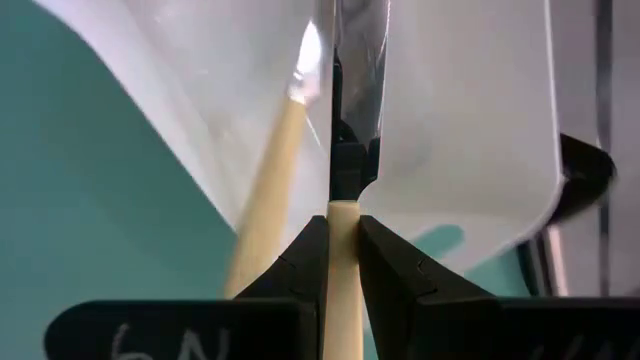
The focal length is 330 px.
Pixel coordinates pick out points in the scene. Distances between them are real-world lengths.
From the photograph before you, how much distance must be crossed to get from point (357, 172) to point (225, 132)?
9.8 centimetres

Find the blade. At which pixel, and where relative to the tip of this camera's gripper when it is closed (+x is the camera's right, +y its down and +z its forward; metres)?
(356, 100), offset (0.001, -0.043, -0.012)

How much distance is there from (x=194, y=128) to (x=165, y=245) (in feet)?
0.243

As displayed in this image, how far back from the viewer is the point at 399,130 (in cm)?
18.3

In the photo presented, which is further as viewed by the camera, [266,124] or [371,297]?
[266,124]

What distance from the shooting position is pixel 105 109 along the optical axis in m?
0.156

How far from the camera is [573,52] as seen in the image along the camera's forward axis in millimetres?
208

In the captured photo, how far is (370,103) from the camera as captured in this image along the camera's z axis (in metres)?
0.098

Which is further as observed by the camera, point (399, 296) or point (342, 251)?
point (342, 251)

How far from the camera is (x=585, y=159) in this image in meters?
0.238

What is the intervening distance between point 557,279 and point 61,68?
383 millimetres

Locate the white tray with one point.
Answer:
(470, 120)

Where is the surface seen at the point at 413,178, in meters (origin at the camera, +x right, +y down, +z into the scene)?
(0.058, -0.001, 0.195)

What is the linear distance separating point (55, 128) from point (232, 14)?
10.1 cm

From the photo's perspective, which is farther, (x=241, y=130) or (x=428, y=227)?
(x=428, y=227)

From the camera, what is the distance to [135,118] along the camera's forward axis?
16.1 centimetres

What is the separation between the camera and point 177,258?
0.197 m

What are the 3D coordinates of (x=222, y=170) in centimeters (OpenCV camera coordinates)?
(-5.2, -0.6, 18.1)

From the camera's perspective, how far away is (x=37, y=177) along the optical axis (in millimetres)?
161
